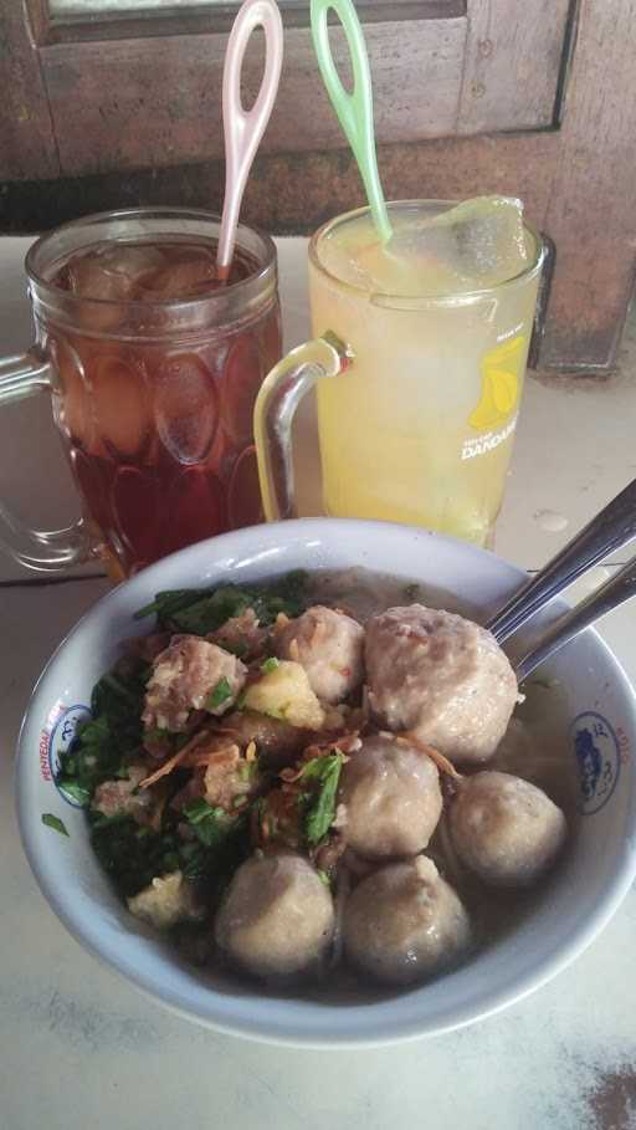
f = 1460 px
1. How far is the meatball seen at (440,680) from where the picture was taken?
about 42.9 centimeters
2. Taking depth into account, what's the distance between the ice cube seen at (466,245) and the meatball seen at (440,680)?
about 17.0 centimeters
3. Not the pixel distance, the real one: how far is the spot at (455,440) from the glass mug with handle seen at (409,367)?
about 3.5 centimeters
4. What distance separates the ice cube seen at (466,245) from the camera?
about 51.5 centimeters
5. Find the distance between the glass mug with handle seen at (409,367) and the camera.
about 50.0 centimeters
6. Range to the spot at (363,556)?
about 49.1 centimeters
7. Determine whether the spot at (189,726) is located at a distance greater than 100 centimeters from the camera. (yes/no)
no
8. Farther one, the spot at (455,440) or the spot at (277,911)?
the spot at (455,440)
